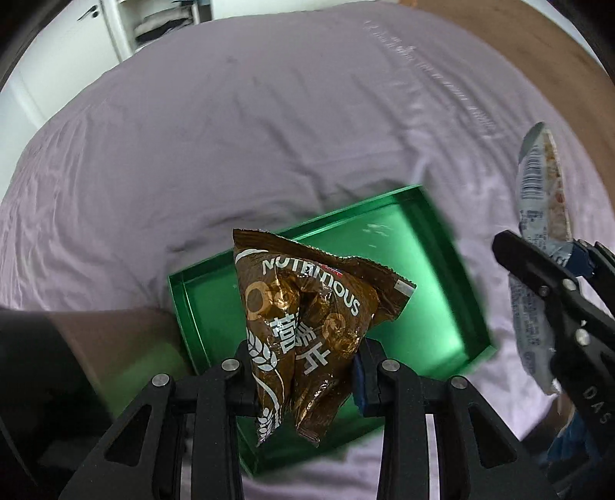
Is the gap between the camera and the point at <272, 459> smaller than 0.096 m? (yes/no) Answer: No
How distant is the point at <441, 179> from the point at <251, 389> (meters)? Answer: 0.313 m
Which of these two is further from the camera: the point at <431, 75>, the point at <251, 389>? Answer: The point at <431, 75>
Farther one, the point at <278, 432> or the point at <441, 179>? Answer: The point at <441, 179>
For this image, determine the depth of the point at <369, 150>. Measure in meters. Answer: 0.271 m
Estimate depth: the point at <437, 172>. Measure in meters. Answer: 0.267 m
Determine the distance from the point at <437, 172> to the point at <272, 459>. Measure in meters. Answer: 0.398 m
